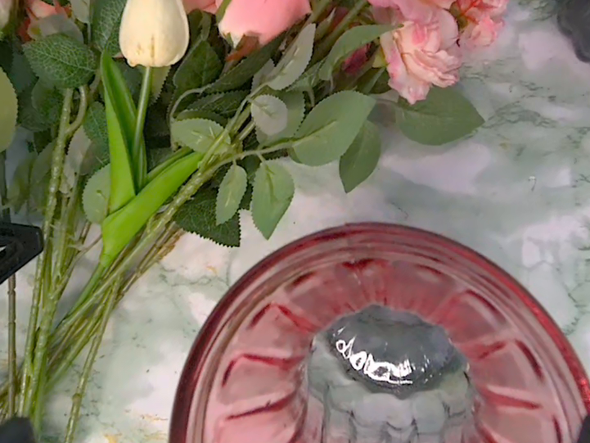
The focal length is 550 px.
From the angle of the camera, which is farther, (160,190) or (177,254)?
(177,254)

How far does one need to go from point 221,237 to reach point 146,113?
0.268 feet

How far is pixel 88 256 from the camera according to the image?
0.37 meters

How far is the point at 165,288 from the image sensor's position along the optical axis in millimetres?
361

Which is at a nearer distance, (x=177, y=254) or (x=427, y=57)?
(x=427, y=57)

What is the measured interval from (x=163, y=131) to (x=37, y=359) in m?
0.15

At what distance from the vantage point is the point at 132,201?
12.32 inches

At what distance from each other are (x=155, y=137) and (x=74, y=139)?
5.4 cm

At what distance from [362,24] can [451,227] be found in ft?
0.42

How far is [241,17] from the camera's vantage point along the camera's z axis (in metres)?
0.28

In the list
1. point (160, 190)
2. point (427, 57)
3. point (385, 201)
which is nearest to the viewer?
point (427, 57)

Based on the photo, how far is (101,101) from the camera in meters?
0.34

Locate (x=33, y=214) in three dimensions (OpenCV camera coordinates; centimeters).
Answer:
(-16.9, -0.6, 35.7)

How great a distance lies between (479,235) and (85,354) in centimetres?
25.7

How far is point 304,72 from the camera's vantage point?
0.931 ft

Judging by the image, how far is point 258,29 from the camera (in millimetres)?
278

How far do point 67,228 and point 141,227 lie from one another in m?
0.05

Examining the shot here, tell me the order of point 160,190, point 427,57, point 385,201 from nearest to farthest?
1. point 427,57
2. point 160,190
3. point 385,201

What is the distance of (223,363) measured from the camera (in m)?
0.14

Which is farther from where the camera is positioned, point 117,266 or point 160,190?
point 117,266

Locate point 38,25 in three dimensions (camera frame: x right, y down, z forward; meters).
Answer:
(-0.153, -0.109, 0.313)

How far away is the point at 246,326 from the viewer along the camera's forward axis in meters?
0.14

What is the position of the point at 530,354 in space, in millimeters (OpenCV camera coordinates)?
(53, 27, 129)
